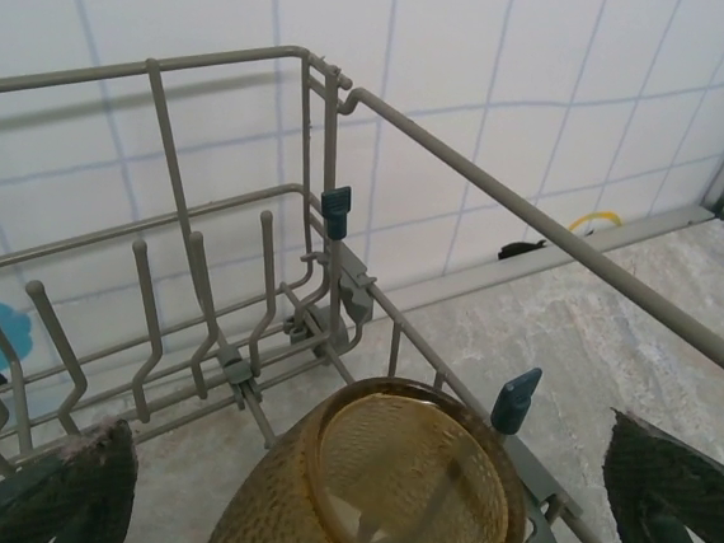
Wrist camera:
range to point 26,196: 0.229 meters
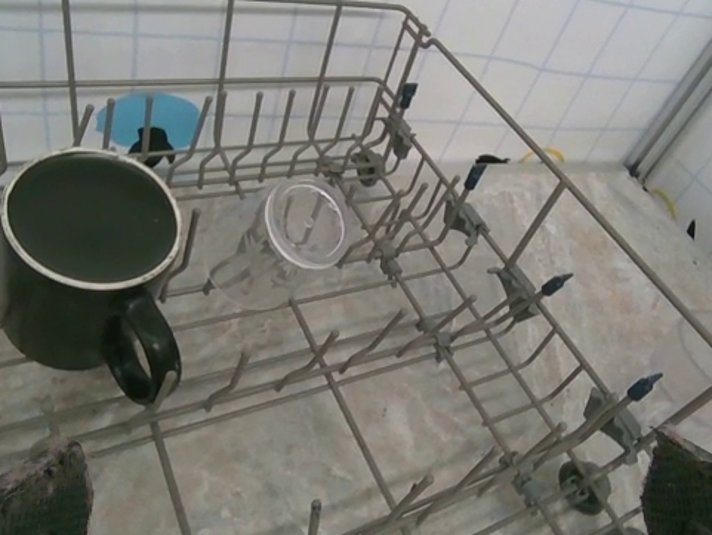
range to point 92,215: 0.273 meters
